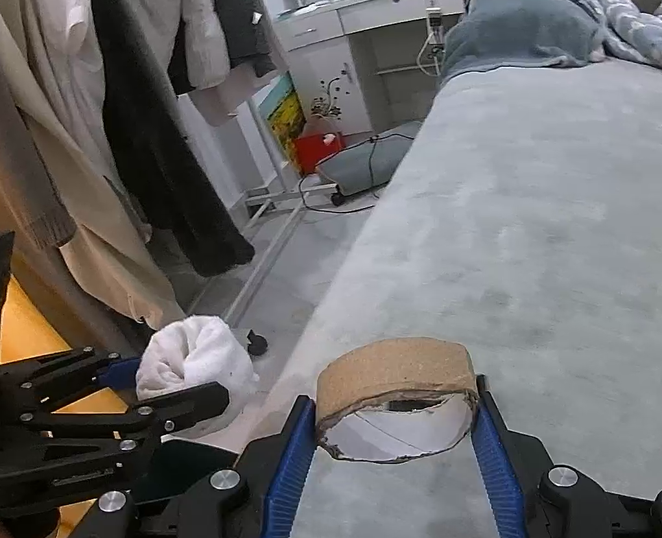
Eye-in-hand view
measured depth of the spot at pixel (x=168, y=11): 78.0 centimeters.
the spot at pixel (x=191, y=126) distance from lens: 123.8 centimeters.
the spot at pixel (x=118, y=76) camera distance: 53.6 centimeters.
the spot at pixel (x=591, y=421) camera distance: 15.8 centimeters.
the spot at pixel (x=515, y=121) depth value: 47.1 centimeters.
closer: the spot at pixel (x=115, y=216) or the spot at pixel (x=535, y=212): The spot at pixel (x=535, y=212).
